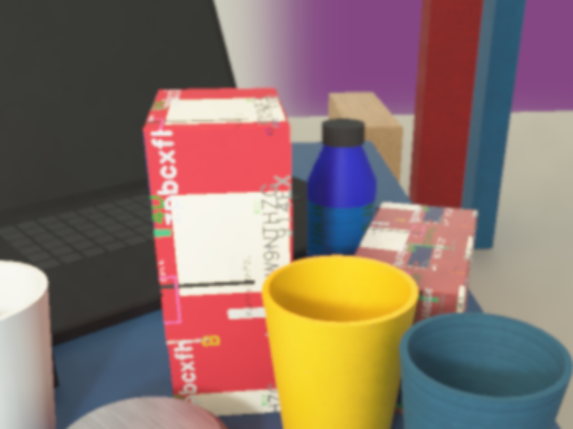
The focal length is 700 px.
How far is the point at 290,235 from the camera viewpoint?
13.80 inches

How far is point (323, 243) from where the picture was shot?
494 mm

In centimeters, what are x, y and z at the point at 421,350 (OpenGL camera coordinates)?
(5.9, -6.0, -29.7)

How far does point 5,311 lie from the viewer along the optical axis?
368 mm

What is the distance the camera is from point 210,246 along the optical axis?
349mm

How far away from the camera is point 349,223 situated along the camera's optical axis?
0.485 m

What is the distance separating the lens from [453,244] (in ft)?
1.339

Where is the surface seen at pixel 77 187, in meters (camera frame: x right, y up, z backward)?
(-0.203, 0.024, -0.694)

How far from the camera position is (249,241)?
35.0cm

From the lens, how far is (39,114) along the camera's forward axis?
2.242 feet

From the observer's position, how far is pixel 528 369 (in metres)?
0.293

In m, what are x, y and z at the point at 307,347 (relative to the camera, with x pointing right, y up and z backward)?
(0.009, -0.057, -0.294)
